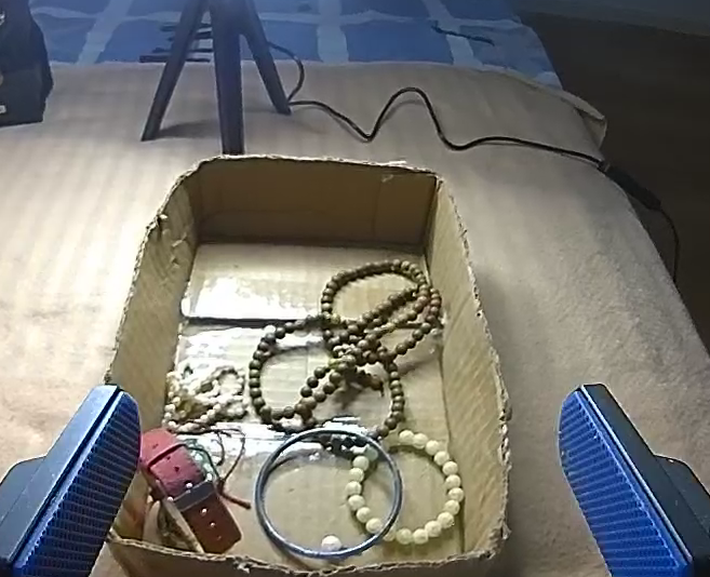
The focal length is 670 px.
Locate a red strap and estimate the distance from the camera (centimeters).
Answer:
[186, 487], 25.6 centimeters

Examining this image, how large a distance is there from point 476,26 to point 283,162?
0.51 m

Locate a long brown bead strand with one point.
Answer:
[353,331]

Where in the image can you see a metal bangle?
(329, 498)

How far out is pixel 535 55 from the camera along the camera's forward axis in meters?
0.74

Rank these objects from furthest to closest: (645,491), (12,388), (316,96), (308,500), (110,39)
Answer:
(110,39) > (316,96) > (12,388) > (308,500) > (645,491)

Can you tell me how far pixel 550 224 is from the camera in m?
0.49

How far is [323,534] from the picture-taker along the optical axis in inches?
11.88

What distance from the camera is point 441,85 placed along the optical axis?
2.107 feet

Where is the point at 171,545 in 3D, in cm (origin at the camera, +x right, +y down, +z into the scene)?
(-8.5, 12.3, 28.9)

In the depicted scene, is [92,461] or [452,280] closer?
[92,461]

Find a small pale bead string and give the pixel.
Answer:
[202,390]

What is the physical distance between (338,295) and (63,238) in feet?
0.68

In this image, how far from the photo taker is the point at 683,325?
431mm

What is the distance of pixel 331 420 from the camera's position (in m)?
0.35

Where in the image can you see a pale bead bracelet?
(407, 493)

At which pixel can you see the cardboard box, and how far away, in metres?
(478, 320), 0.336 metres

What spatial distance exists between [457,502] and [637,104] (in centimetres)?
128.2

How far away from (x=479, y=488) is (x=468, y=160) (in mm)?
323

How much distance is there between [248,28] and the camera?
49.6 centimetres

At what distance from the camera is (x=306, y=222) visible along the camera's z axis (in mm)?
443

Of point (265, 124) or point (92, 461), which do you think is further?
point (265, 124)

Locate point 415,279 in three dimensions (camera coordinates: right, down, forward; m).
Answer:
(0.039, -0.006, 0.425)
